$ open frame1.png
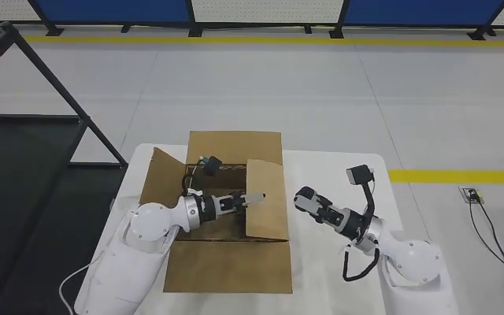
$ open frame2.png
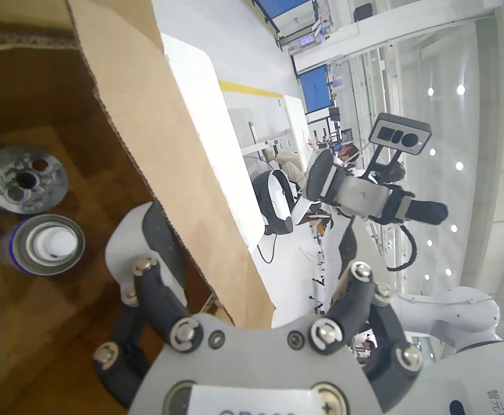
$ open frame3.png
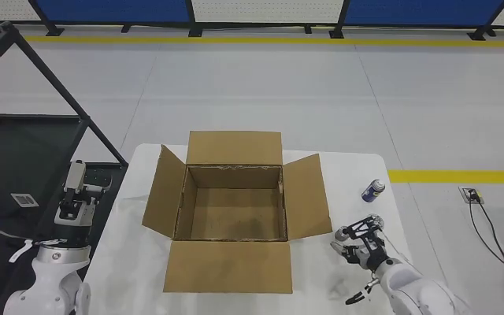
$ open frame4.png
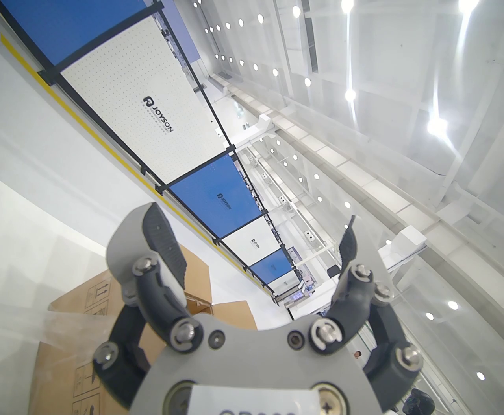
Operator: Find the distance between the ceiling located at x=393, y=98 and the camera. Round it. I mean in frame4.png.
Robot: about 451 cm
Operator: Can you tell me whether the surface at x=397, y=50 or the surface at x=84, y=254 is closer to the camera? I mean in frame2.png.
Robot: the surface at x=84, y=254
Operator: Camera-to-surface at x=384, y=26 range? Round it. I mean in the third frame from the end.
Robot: about 422 cm
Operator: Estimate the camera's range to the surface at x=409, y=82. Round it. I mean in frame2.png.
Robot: about 506 cm
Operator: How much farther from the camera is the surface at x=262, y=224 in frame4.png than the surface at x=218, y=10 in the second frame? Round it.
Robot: 171 cm
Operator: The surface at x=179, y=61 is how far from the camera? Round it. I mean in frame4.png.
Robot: about 175 cm
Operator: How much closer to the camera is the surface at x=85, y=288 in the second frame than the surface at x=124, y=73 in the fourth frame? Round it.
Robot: 142 cm
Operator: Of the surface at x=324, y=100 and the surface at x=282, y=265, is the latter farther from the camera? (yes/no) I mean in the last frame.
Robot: no
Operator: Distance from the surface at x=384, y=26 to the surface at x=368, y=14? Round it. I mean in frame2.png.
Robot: about 66 cm
